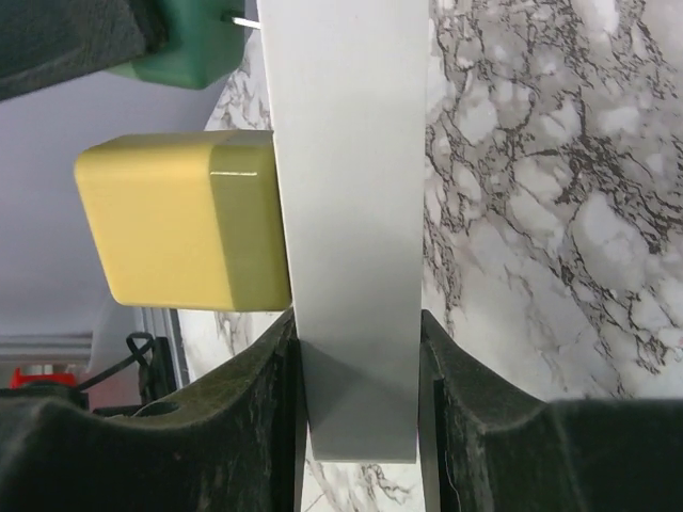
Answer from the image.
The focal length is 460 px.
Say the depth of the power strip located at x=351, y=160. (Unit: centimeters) 10
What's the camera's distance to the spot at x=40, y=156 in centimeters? 52
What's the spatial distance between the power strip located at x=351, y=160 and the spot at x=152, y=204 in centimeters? 5
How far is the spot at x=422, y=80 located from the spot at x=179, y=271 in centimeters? 7
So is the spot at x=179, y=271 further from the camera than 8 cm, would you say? yep
